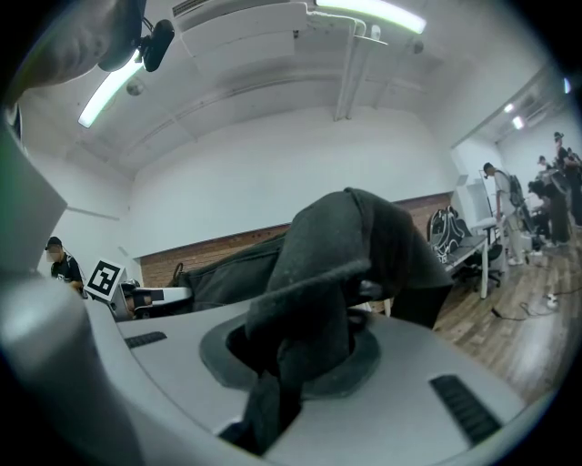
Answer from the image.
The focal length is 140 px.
- What is the distance between the camera and the surface at column 238, row 174, in feet? Digits only.
= 5.0
- what depth is the surface at column 205, row 168 at
I need it in feet. Digits only.
= 5.1
- What distance separates the surface at column 168, row 268 from the camera, in feet? Digits only.
= 5.3
- What is the depth value of the surface at column 241, row 211, in feet? Digits only.
= 4.8
- The surface at column 205, row 168 to the surface at column 281, row 129, how far, in feet? Digits only.
= 3.7
- Judging from the image, how far is the surface at column 241, row 211 from the surface at column 168, row 268, in feet? Digits only.
= 4.9
